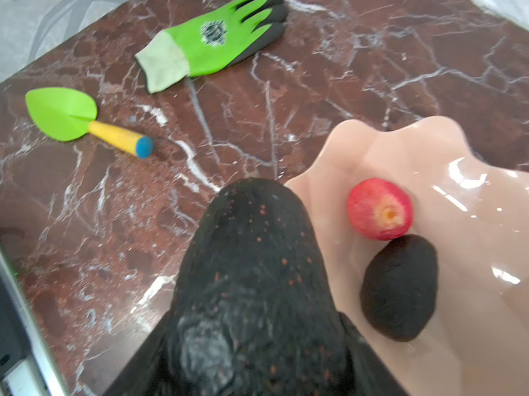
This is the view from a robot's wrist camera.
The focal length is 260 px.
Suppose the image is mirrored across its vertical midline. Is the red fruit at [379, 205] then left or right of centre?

Left

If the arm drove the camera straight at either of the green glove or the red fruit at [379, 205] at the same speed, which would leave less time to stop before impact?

The red fruit

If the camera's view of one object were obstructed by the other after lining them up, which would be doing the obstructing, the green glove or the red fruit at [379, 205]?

The red fruit

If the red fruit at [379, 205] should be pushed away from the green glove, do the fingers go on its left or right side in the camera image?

Left

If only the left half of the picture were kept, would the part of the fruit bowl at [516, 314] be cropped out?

Yes

